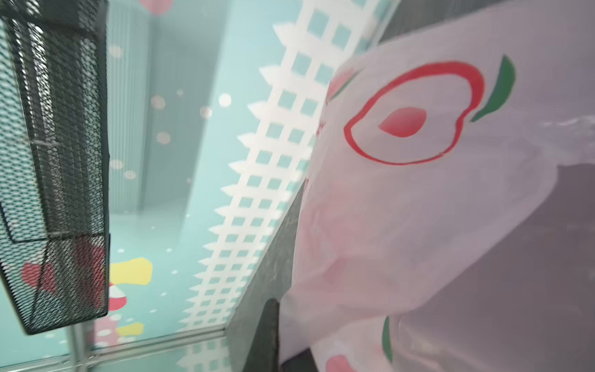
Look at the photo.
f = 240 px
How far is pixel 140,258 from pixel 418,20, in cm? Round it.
It's about 68 centimeters.
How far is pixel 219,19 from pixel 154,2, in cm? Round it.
It's about 8 centimeters.
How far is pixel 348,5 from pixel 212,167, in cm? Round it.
It's about 35 centimeters.
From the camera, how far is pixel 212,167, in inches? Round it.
The camera is 18 inches from pixel 212,167.
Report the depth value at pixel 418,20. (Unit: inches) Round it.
The depth is 13 inches.
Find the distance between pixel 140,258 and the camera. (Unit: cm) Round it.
53 centimeters, roughly.
